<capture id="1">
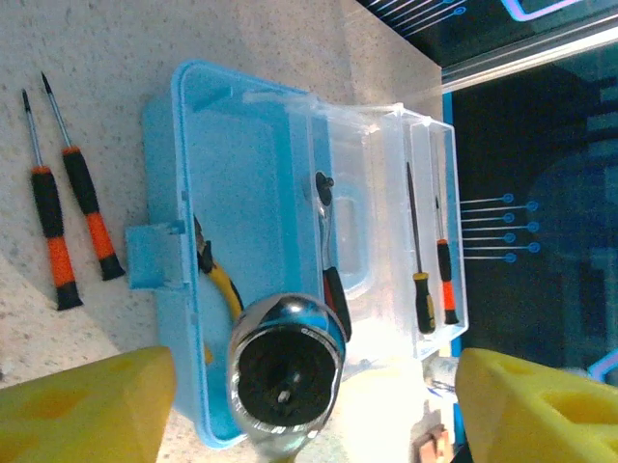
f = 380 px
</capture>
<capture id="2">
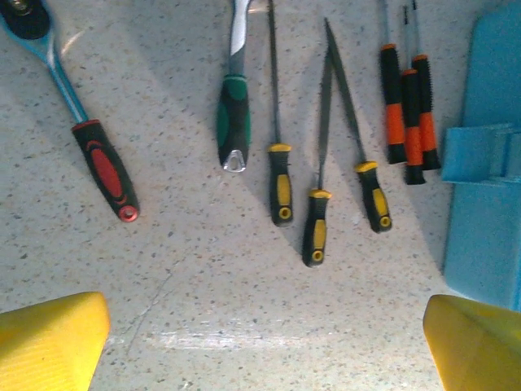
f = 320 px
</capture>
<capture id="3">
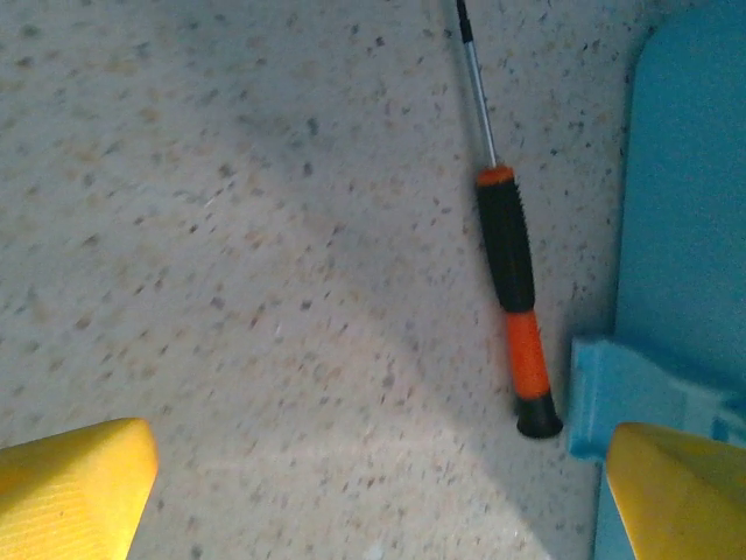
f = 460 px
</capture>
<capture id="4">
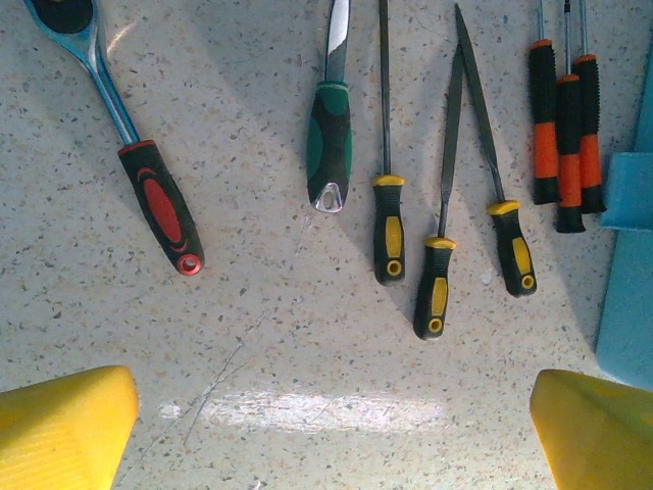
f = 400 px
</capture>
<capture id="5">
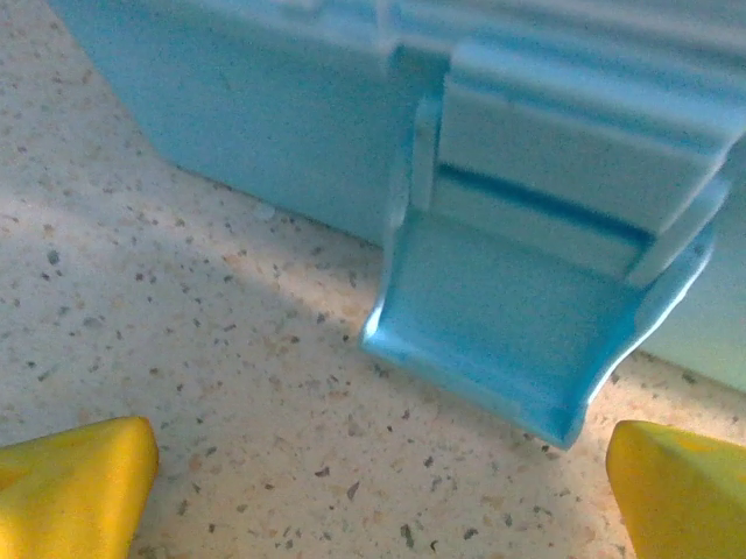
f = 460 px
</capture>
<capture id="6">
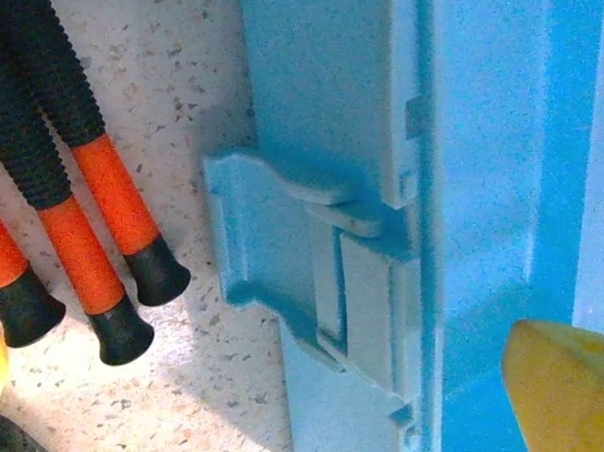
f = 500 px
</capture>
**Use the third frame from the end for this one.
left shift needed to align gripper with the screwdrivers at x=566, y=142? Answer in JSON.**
{"answer": false}

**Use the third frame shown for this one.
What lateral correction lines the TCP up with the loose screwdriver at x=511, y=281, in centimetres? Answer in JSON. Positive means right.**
{"right_cm": 4.2}

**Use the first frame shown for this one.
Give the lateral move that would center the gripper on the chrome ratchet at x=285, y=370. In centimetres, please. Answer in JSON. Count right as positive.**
{"right_cm": -1.1}

